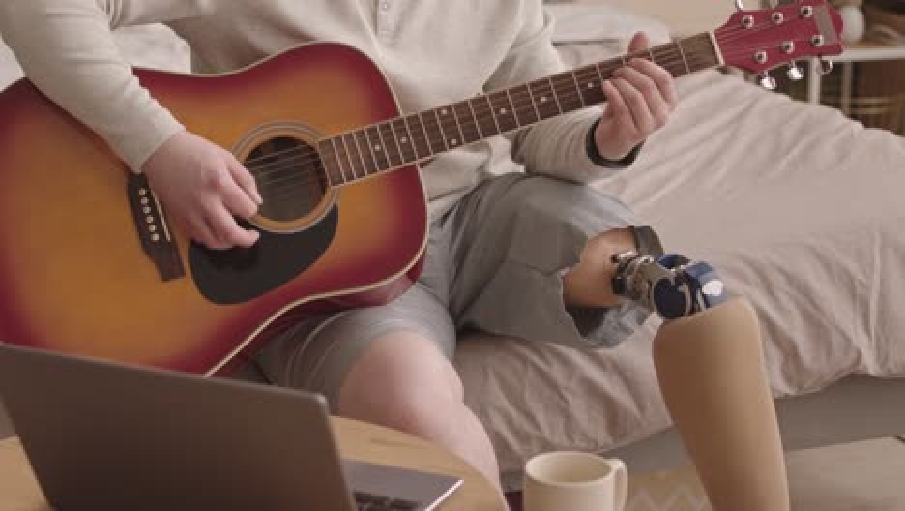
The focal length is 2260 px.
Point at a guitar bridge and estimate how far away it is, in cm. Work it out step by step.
Pixel: (153, 229)
Edges: (132, 175), (173, 279)
Apparent size = √((173 - 132)² + (279 - 175)²) = 112 px
Physical size ≈ 14.0 cm
Distance from the camera = focal length × physical size / apparent size = 2260 × 14.0 / 112 = 282.5 cm
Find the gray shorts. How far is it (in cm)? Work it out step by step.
Pixel: (478, 283)
Edges: (262, 368), (637, 221)
Apparent size = √((637 - 262)² + (368 - 221)²) = 403 px
Physical size ≈ 53.0 cm
Distance from the camera = focal length × physical size / apparent size = 2260 × 53.0 / 403 = 297.2 cm
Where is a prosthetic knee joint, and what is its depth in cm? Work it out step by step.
Pixel: (668, 283)
Edges: (615, 273), (726, 295)
Apparent size = √((726 - 615)² + (295 - 273)²) = 113 px
Physical size ≈ 14.0 cm
Distance from the camera = focal length × physical size / apparent size = 2260 × 14.0 / 113 = 280.0 cm
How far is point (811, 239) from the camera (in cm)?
319.3
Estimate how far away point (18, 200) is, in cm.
281.0
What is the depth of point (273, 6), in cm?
296.7
